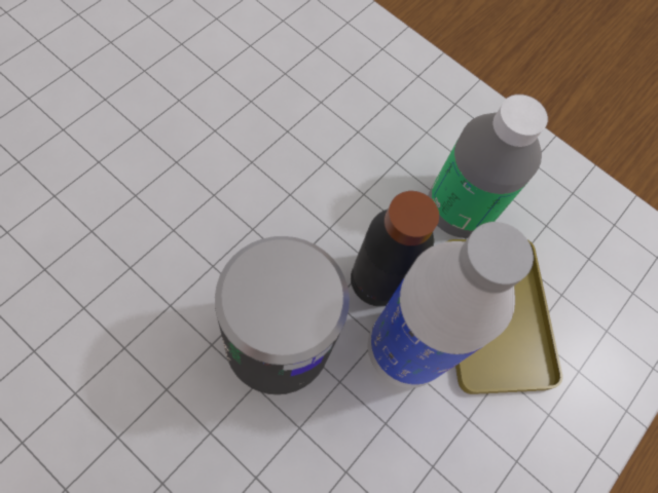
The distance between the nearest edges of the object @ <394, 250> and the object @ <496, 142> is 4.7 cm.
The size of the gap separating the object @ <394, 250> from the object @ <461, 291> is 0.4 cm.
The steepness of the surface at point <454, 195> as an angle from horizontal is 90 deg.
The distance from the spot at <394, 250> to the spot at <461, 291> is 8.3 cm.
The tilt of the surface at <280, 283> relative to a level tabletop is 0 deg.
